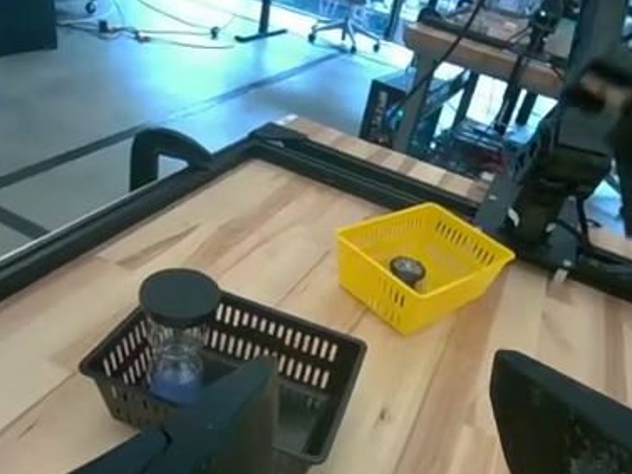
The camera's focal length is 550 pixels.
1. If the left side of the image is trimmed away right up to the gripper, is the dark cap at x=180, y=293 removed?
yes
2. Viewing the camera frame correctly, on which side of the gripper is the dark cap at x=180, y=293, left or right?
left
